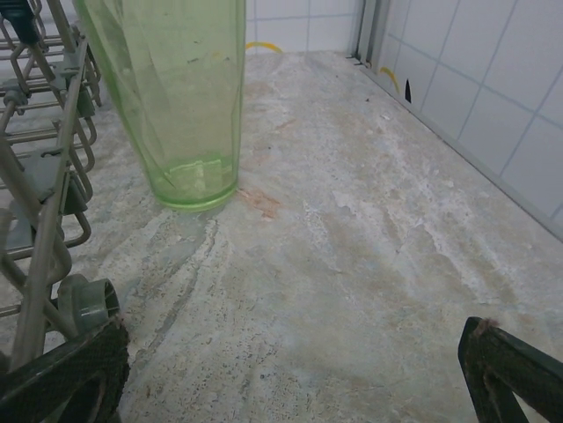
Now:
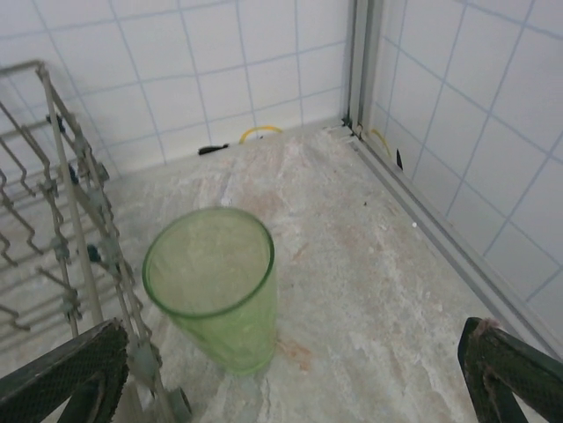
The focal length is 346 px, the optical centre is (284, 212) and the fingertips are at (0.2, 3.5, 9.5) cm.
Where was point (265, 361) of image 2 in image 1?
[217, 201]
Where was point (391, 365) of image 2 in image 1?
[384, 225]
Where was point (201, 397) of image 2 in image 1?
[124, 228]
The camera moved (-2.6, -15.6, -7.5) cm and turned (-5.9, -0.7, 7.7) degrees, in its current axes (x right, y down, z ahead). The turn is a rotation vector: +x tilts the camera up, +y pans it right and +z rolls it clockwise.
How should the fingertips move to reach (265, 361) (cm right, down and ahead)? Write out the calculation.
Match in image 1: (217, 201)
Lens distortion: small
Without the rotation = (217, 201) rotated by (5.9, 0.7, -7.7) degrees = (218, 174)
Parallax in y = 174 − 361 = -187 px
Pixels from centre = 174 − 212 = -38 px
Depth = (focal length × move down − pixels from centre × move ahead) ÷ parallax = (346 × (-15.6) − (-38) × (-7.5)) ÷ (-187) = (-5397.6 − 285) ÷ (-187) = -5682.6 ÷ (-187) = 30.4 cm
Right of the camera = (x − centre x) × depth ÷ focal length = (265 − 284) × 30.4 ÷ 346 = -1.7 cm
Down from the camera = (y − centre y) × depth ÷ focal length = (361 − 212) × 30.4 ÷ 346 = 13.1 cm
Offset = (right, down, depth) − fingertips = (-1.7, 13.1, 30.4) − (0.2, 3.5, 9.5) = (-1.9, 9.6, 20.9) cm
Would the fingertips close on that exact spot? no
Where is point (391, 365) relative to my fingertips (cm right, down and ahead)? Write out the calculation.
Match in image 1: (384, 225)
Lens distortion: small
Without the rotation = (384, 225) rotated by (5.9, 0.7, -7.7) degrees = (387, 176)
Parallax in y = 176 − 365 = -189 px
Pixels from centre = 176 − 212 = -36 px
Depth = (focal length × move down − pixels from centre × move ahead) ÷ parallax = (346 × (-15.6) − (-36) × (-7.5)) ÷ (-189) = (-5397.6 − 270) ÷ (-189) = -5667.6 ÷ (-189) = 30.0 cm
Right of the camera = (x − centre x) × depth ÷ focal length = (391 − 284) × 30.0 ÷ 346 = 9.3 cm
Down from the camera = (y − centre y) × depth ÷ focal length = (365 − 212) × 30.0 ÷ 346 = 13.3 cm
Offset = (right, down, depth) − fingertips = (9.3, 13.3, 30.0) − (0.2, 3.5, 9.5) = (9.1, 9.8, 20.5) cm
Would the fingertips close on that exact spot? no
